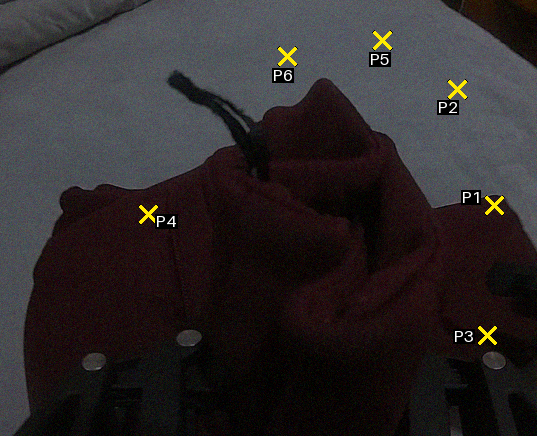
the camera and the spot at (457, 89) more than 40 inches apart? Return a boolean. false
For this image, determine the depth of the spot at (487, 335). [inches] 6.5 inches
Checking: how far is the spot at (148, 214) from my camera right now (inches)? 7.0 inches
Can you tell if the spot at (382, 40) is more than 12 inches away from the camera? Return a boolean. true
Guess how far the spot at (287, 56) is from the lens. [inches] 18.0 inches
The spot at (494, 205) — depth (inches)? 9.8 inches
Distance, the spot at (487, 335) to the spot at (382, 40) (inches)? 21.9 inches
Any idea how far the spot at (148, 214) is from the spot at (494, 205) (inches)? 11.2 inches
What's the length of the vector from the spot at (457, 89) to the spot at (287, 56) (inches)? 10.9 inches
